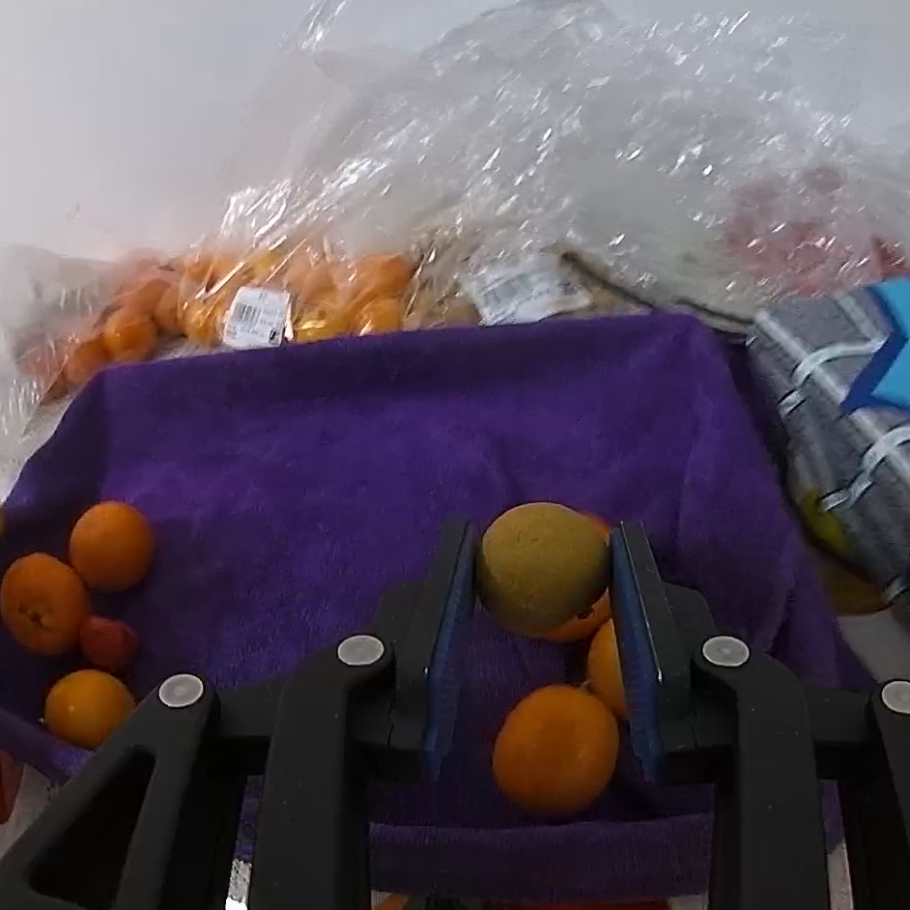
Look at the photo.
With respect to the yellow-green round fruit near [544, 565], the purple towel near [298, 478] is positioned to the left in the frame.
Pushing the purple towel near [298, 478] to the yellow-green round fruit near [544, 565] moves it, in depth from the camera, closer
